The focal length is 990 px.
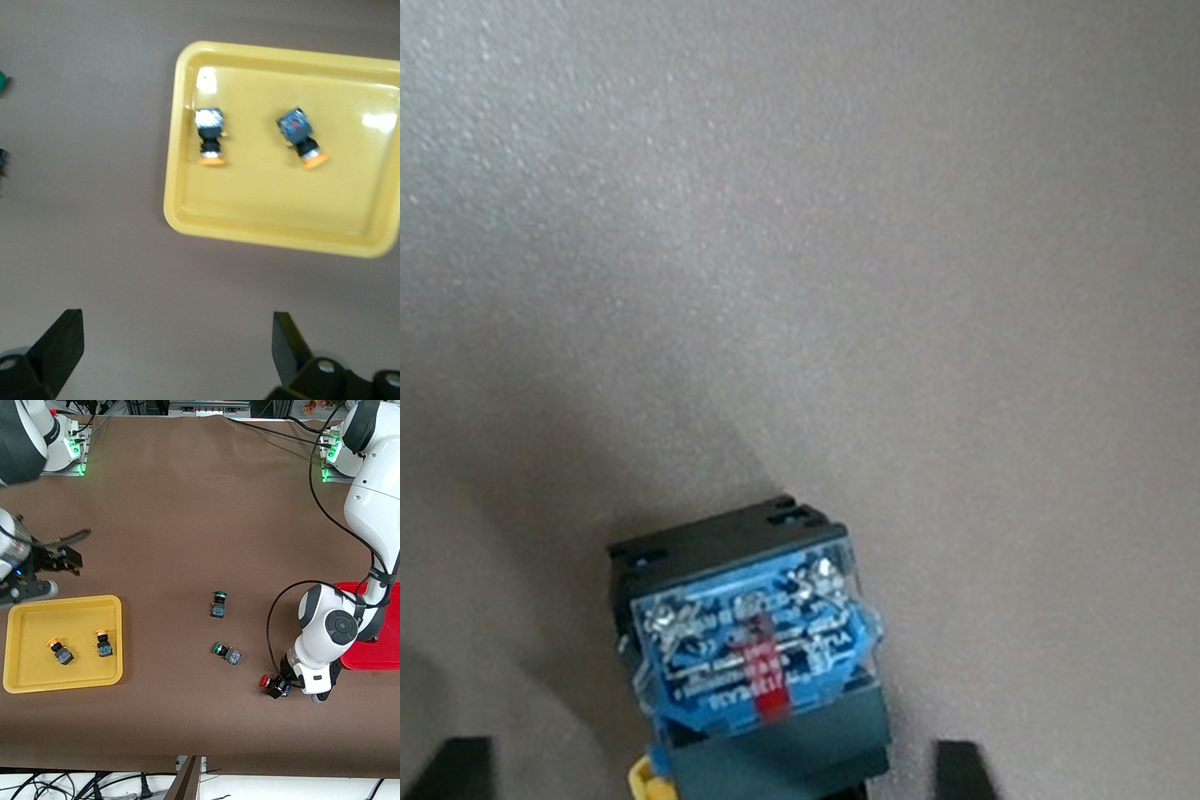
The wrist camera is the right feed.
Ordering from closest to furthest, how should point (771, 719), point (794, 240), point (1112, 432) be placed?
point (771, 719) → point (794, 240) → point (1112, 432)

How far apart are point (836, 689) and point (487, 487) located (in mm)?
60

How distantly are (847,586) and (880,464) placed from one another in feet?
0.100

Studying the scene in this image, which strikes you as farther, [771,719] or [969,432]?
[969,432]

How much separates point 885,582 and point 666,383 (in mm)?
52

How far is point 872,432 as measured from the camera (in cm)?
16.6

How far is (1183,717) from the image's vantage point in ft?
0.638

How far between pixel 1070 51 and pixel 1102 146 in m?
0.017

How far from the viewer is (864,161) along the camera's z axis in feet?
0.523

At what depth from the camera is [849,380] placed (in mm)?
164

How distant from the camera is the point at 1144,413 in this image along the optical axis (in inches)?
7.16

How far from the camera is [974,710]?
18.0cm

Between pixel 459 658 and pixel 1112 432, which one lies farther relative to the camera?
pixel 1112 432

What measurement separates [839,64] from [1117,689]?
12.5 cm

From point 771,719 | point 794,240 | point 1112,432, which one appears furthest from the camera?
point 1112,432

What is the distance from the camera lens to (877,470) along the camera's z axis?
16.8 centimetres

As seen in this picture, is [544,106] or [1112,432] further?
[1112,432]

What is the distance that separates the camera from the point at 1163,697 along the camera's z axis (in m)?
0.192

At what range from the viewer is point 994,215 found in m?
0.167

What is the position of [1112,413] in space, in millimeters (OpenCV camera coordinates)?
(56, 3, 180)

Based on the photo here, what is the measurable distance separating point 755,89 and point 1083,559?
0.102 metres

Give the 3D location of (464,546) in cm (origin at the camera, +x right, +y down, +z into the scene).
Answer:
(-5.1, 2.2, 14.9)

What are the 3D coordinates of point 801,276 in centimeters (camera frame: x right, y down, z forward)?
(0.0, -2.0, 15.9)
